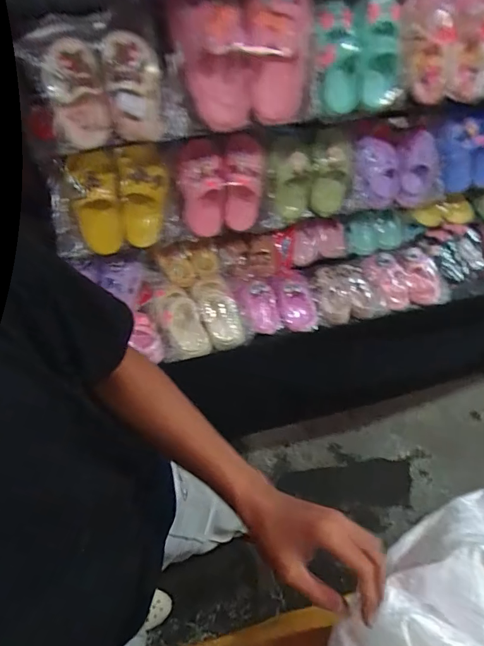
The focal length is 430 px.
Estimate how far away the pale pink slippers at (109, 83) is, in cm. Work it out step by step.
Edge pixels: (44, 82), (161, 82)
Physical span ≈ 17.7 cm
Span in pixels = 161 - 44 = 117 px
Depth = focal length × physical span / span in pixels = 430 × 17.7 / 117 = 65.1 cm
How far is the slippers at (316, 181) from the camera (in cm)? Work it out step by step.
Edge pixels: (321, 129), (321, 217)
Physical span ≈ 18.6 cm
Span in pixels = 217 - 129 = 88 px
Depth = focal length × physical span / span in pixels = 430 × 18.6 / 88 = 90.9 cm
